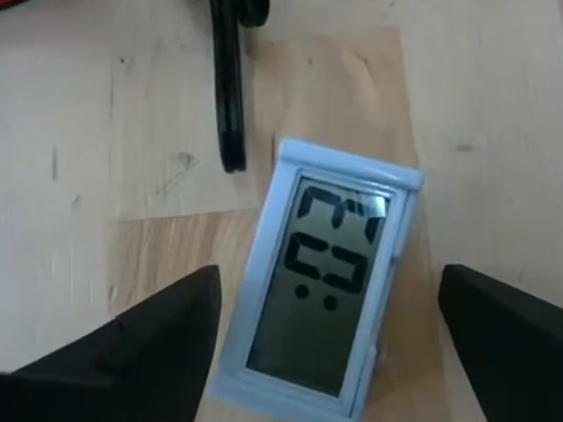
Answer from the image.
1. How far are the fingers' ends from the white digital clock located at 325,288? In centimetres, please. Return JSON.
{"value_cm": 1.3}
